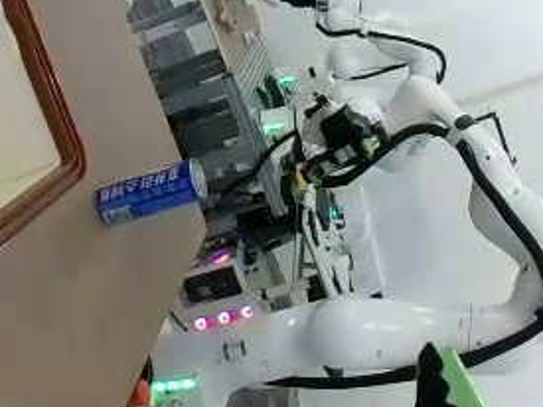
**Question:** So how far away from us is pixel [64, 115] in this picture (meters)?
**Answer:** 0.382 m.

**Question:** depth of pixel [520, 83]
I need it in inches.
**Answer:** Around 167.4 in.

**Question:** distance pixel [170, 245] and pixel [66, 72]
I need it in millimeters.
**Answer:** About 323 mm.

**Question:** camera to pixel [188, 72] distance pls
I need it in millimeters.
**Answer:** Close to 3062 mm.

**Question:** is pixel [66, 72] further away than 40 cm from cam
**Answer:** yep

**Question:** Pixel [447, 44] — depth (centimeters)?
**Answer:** The depth is 424.1 cm.

